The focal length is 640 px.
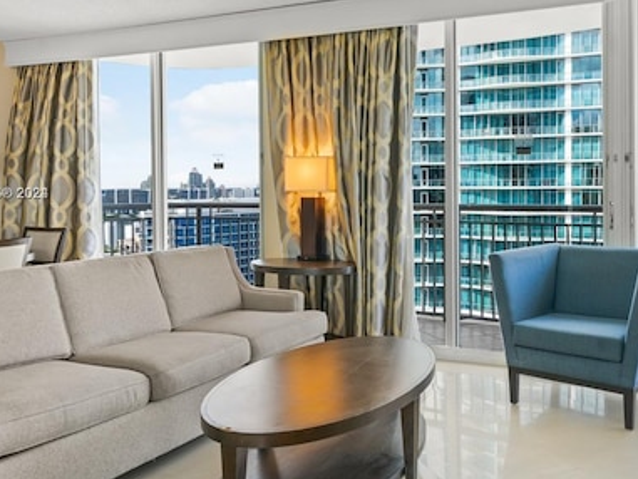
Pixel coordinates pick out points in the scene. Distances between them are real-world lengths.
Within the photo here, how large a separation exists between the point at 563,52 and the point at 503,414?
230 centimetres

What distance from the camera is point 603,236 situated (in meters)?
3.83

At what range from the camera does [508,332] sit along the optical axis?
11.1 feet

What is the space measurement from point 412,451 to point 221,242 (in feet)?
11.9

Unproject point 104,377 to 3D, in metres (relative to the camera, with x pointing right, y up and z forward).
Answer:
(-0.83, -0.53, 2.61)

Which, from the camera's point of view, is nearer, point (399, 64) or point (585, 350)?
point (585, 350)

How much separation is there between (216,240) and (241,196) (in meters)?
0.52

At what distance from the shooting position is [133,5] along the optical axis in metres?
4.73

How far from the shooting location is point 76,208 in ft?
19.3

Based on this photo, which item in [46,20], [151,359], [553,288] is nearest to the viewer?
[151,359]

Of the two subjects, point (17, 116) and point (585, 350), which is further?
point (17, 116)

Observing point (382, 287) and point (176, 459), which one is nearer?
point (176, 459)

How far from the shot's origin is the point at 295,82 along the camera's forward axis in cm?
479

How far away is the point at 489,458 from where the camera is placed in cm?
279

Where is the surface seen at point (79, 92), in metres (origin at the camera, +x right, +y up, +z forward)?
(-2.12, 1.31, 5.79)

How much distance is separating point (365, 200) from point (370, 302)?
721 millimetres

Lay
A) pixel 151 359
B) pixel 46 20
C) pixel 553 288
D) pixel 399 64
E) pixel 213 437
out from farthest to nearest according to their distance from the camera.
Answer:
pixel 46 20, pixel 399 64, pixel 553 288, pixel 151 359, pixel 213 437

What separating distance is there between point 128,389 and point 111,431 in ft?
0.52

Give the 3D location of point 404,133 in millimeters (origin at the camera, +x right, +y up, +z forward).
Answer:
(597, 740, 4354)

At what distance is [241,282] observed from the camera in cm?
410

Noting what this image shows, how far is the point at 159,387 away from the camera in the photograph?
273cm

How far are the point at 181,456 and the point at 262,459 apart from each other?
0.68m

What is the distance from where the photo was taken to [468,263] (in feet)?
14.7
